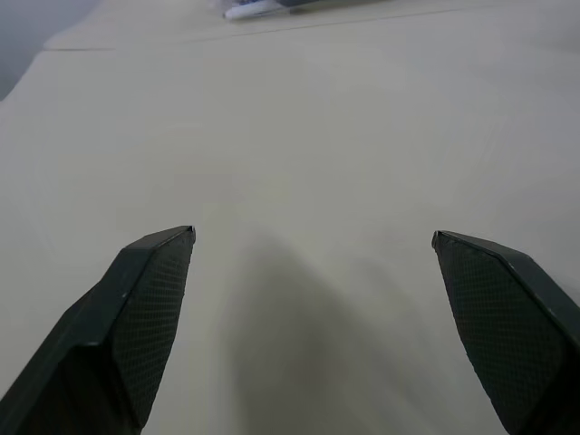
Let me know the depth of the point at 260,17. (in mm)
The distance from the camera to the point at 260,17 is 330 millimeters.

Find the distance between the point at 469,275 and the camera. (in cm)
From the lens, the point at 469,275 is about 8.3 centimeters away.

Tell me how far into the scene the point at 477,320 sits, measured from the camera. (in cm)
The point at 477,320 has a depth from the camera of 7.8 centimeters.

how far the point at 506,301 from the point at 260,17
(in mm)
distance from the point at 506,301 to the point at 260,17 is roughly 340 millimeters

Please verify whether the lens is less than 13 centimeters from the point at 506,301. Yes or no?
Yes.

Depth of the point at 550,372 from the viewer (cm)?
The camera is separated from the point at 550,372 by 5.8 centimeters.

